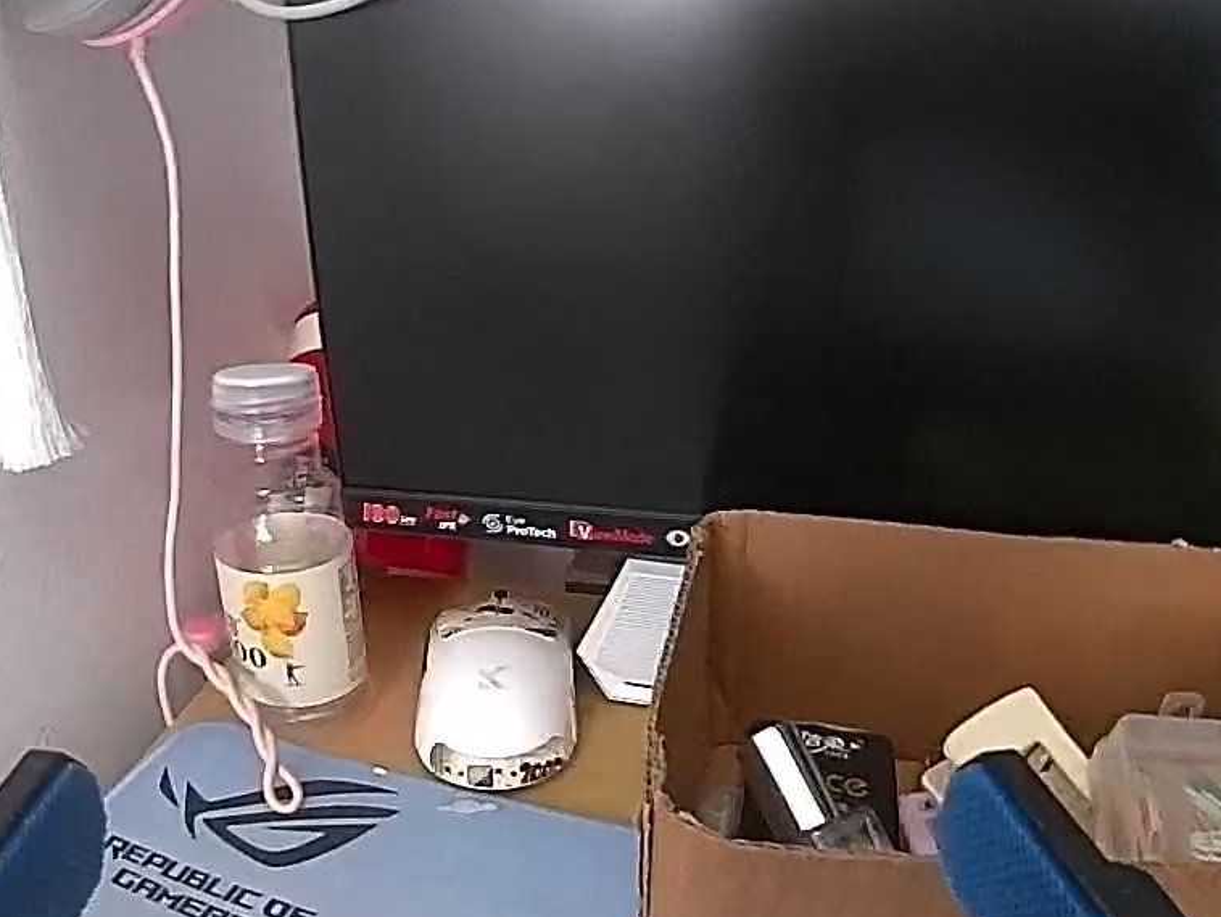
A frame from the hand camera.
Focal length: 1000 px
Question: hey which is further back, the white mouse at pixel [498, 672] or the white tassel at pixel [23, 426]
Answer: The white mouse.

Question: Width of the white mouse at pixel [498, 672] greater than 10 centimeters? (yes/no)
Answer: No.

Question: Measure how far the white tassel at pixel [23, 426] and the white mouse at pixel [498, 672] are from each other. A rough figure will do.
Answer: 20 centimeters.

